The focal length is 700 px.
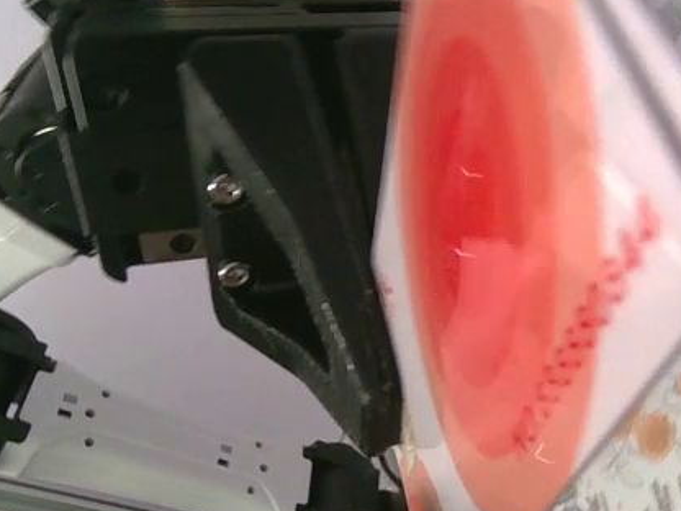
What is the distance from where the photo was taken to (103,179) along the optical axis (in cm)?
16.0

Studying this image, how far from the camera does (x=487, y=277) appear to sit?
6.9 cm

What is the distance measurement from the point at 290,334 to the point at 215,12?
0.066m

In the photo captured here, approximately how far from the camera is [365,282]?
11.0cm

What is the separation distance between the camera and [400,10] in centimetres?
15.7

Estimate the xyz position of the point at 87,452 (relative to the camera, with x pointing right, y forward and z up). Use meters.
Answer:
(-0.155, 0.450, -0.123)

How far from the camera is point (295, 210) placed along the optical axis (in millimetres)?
116

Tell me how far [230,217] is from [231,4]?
4.5 centimetres

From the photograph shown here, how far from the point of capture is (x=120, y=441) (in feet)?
1.499

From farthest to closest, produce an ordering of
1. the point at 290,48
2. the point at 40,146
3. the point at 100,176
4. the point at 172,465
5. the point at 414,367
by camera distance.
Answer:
the point at 172,465 > the point at 40,146 > the point at 100,176 > the point at 290,48 > the point at 414,367

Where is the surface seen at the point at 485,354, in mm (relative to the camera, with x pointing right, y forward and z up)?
(15, 69, -10)

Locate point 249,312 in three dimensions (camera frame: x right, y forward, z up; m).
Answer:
(-0.019, 0.151, -0.012)

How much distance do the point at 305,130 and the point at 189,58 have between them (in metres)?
0.027

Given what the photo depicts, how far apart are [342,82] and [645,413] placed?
0.364 meters

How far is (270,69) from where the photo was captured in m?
0.133

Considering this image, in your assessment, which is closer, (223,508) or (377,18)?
(377,18)

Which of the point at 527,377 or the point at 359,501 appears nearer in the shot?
the point at 527,377

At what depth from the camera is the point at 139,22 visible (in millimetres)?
141

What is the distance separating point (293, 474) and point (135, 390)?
0.372 metres

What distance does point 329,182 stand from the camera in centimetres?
12.0

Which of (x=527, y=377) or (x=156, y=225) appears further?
(x=156, y=225)

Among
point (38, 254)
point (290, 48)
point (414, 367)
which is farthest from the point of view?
point (38, 254)

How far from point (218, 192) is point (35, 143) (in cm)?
14.5
